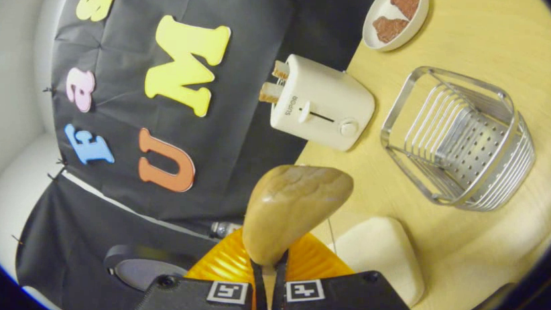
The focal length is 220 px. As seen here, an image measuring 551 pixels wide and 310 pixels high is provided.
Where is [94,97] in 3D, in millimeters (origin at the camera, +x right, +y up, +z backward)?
(-878, 291, -733)

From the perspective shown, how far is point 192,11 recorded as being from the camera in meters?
0.514

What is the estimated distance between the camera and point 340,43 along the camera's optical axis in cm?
53.6

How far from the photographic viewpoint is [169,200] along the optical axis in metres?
1.016

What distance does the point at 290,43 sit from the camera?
55.4 centimetres

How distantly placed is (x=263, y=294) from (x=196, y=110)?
2.469 feet

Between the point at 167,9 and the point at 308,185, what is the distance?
2.692ft

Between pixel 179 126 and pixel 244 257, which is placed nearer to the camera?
pixel 244 257

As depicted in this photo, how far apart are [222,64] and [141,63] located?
0.360m

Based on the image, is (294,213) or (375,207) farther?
(375,207)

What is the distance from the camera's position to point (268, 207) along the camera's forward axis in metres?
0.083

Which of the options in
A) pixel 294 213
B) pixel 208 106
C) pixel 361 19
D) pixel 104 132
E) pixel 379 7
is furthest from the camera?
pixel 104 132

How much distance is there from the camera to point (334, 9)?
0.471 m

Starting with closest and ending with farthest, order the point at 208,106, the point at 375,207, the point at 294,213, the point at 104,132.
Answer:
the point at 294,213
the point at 375,207
the point at 208,106
the point at 104,132

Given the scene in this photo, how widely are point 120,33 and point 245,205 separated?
40.16 inches

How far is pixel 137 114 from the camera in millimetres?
771

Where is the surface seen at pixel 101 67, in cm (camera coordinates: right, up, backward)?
(-77.9, 42.0, -65.1)

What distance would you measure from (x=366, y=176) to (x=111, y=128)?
1074 millimetres

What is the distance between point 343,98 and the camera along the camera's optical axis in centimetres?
31.5

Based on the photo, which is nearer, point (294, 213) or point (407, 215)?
point (294, 213)

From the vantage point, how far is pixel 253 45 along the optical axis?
0.571m

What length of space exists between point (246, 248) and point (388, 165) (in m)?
0.267

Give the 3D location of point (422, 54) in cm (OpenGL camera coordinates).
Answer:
(24.0, 17.2, -24.8)
